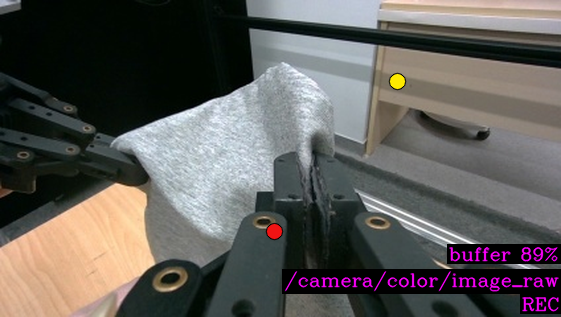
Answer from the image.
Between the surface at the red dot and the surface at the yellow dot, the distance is 132.9 centimetres.
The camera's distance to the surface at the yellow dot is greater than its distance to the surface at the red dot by 117.5 centimetres.
